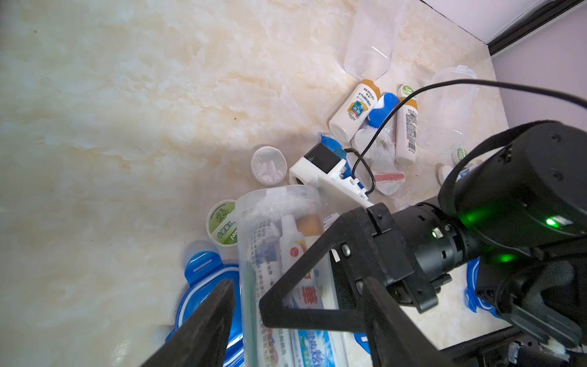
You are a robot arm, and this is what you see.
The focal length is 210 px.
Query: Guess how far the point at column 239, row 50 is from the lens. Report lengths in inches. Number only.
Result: 10.9
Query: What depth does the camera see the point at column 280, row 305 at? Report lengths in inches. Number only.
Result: 4.9
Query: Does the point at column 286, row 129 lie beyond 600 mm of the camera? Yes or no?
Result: no
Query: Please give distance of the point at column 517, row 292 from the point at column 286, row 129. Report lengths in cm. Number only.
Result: 26.5
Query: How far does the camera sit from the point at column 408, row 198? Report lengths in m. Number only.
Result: 0.354
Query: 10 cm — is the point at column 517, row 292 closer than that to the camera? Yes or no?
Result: no
